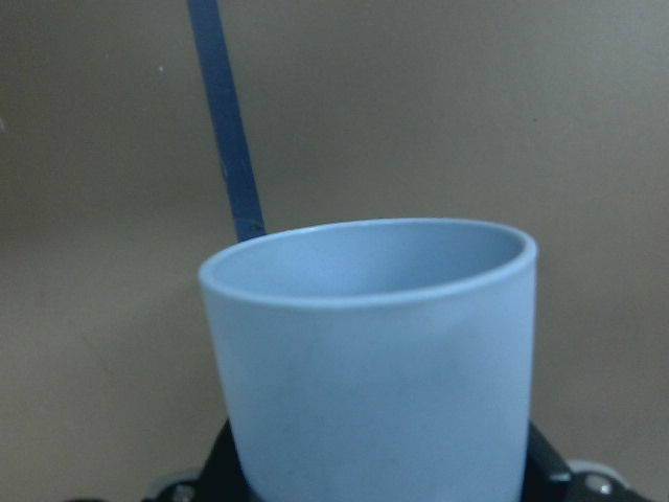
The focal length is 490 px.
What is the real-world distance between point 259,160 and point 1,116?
85mm

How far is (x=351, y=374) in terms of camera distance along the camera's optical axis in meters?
0.10

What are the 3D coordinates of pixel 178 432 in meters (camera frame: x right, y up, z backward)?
(-0.054, -0.062, -0.167)

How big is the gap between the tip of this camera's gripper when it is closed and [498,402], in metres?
0.06

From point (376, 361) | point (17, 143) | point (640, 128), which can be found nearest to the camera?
point (376, 361)

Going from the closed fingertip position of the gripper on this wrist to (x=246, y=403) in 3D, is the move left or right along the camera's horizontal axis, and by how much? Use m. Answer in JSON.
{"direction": "left", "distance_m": 0.033}

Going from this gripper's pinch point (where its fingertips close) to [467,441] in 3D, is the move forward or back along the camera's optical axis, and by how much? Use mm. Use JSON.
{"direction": "back", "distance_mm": 55}

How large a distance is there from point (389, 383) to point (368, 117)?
103mm

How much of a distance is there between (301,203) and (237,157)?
0.03m

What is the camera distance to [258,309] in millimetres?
106

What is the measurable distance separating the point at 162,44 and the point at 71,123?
0.04m

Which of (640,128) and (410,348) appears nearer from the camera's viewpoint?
(410,348)

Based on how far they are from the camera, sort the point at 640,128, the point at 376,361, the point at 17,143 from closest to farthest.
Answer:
the point at 376,361 → the point at 17,143 → the point at 640,128

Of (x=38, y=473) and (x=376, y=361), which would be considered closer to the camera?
(x=376, y=361)

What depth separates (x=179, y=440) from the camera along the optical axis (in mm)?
167

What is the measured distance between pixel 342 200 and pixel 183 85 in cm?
6.6

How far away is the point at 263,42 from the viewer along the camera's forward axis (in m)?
0.17

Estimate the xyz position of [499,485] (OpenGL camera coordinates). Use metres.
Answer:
(0.039, -0.055, -0.115)

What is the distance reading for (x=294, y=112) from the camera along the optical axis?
0.546 ft

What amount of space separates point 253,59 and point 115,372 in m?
0.12

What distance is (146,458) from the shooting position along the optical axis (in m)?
0.17

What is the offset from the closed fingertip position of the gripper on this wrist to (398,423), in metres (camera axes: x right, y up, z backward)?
(0.000, 0.024, 0.064)

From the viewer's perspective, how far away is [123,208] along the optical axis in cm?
16.2

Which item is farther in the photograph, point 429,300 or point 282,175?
point 282,175

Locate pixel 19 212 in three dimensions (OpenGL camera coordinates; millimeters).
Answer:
(-104, 13, -159)

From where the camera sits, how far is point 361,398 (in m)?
0.10

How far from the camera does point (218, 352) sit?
0.13 meters
